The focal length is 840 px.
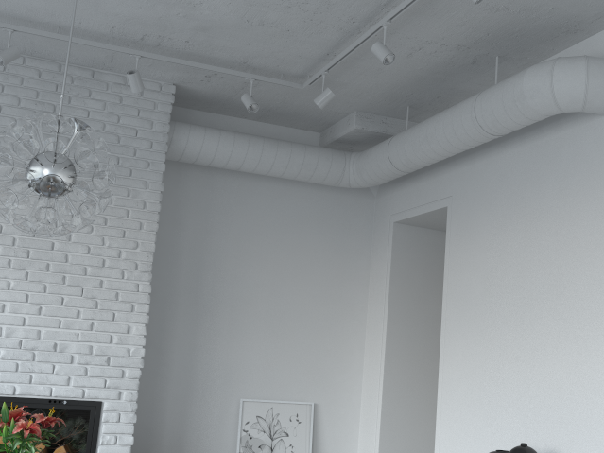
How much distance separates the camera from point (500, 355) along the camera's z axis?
17.5ft

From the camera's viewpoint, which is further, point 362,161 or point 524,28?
point 362,161

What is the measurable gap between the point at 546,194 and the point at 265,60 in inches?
83.1

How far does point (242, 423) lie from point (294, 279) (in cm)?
126

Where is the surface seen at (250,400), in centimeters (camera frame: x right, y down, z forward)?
(-41, 142, 692)

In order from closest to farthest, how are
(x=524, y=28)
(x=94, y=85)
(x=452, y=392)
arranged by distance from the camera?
1. (x=524, y=28)
2. (x=452, y=392)
3. (x=94, y=85)

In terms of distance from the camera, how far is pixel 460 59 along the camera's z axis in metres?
5.40

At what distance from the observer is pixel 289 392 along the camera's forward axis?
7072 millimetres

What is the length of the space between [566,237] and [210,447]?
11.4 ft

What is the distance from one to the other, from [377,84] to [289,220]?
1.69 meters

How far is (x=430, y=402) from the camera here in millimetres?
7052

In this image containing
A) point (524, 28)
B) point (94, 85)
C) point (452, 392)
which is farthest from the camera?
point (94, 85)

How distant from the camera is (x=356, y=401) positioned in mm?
7259

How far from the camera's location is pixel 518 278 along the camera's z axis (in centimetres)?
524

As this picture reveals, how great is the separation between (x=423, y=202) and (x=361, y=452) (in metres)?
2.22

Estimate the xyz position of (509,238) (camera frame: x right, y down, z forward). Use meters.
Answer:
(1.35, 0.08, 5.40)

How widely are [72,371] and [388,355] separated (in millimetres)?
2522

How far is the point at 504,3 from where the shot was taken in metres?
4.52

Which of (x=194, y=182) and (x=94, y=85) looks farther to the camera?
(x=194, y=182)

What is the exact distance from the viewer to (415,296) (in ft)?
23.4

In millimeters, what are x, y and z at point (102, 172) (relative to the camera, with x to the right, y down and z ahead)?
(-867, -236, 3727)

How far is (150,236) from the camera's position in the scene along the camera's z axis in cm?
625

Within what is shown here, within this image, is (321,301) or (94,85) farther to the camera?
(321,301)
